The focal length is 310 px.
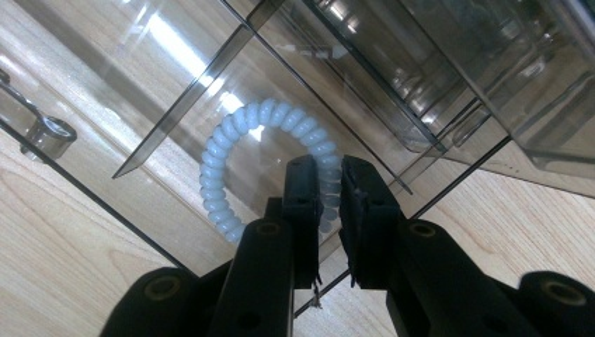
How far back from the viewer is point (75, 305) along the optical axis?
0.491ft

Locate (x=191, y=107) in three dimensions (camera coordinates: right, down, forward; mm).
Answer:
(-47, -27, 137)

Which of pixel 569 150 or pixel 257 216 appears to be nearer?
pixel 569 150

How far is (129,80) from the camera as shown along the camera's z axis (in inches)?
5.22

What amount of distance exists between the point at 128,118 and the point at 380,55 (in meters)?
0.118

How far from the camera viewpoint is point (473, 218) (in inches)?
6.28

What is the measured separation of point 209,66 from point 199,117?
0.074ft

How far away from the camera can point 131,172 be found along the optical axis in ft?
0.362

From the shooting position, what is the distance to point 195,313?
5.7 centimetres

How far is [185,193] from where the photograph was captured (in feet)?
0.472

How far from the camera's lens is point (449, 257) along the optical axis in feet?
0.200

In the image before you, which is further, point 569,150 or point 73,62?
point 73,62

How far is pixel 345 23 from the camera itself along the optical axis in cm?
13.5

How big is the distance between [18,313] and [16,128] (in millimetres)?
119

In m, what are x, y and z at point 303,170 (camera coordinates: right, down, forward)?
(0.002, 0.001, 0.095)

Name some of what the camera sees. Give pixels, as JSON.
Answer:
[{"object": "white spiral hair tie", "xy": [232, 132]}]

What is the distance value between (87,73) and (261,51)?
0.248 ft
